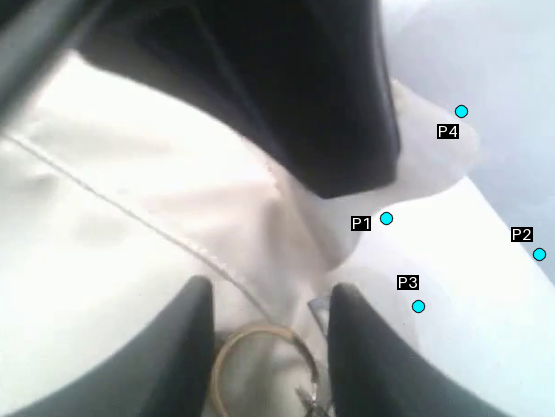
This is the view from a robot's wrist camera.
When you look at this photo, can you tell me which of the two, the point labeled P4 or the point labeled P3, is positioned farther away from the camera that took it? point labeled P4
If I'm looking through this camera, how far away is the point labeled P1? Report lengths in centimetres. 38.5
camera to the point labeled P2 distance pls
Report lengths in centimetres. 46.6
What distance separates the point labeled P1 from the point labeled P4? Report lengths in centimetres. 18.6
